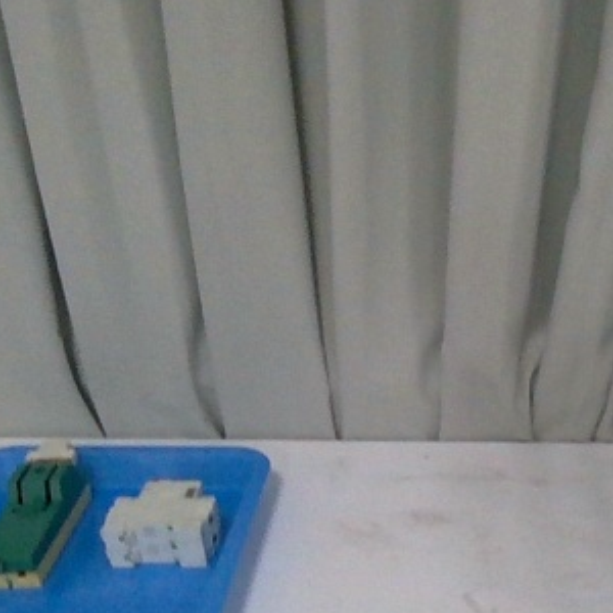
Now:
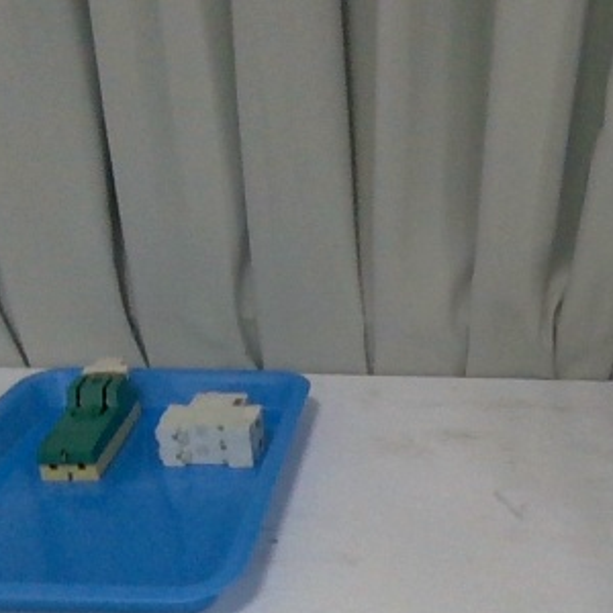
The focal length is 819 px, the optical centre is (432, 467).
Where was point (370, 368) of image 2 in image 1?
[338, 433]
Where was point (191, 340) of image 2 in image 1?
[144, 409]
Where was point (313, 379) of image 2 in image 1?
[276, 449]
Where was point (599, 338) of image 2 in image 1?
[580, 401]
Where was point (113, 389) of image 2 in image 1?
[57, 479]
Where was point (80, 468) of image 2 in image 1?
[20, 576]
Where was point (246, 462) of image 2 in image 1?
[198, 562]
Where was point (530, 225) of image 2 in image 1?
[501, 292]
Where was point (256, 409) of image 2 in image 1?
[209, 502]
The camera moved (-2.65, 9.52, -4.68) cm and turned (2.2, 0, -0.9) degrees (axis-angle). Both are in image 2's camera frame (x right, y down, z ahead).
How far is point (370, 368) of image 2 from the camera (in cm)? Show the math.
Match in image 1: (338, 433)
Lens distortion: small
With the camera's turn undone = (338, 433) rotated by (-2.2, 0, 0.9) degrees = (338, 463)
Parallax in y = 463 - 368 = 95 px
Pixels from centre = 463 - 467 = -4 px
Depth = (focal length × move down - pixels from centre × move ahead) / parallax = (819 × 9.52 - (-4) × (-4.68)) / 95 = (7796.88 - 18.72) / 95 = 7778.16 / 95 = 81.9 cm
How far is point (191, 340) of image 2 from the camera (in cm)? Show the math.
Match in image 1: (144, 409)
Lens distortion: small
With the camera's turn undone = (144, 409) rotated by (-2.2, 0, 0.9) degrees = (145, 436)
Parallax in y = 436 - 340 = 96 px
Pixels from centre = 436 - 467 = -31 px
Depth = (focal length × move down - pixels from centre × move ahead) / parallax = (819 × 9.52 - (-31) × (-4.68)) / 96 = (7796.88 - 145.08) / 96 = 7651.8 / 96 = 79.7 cm
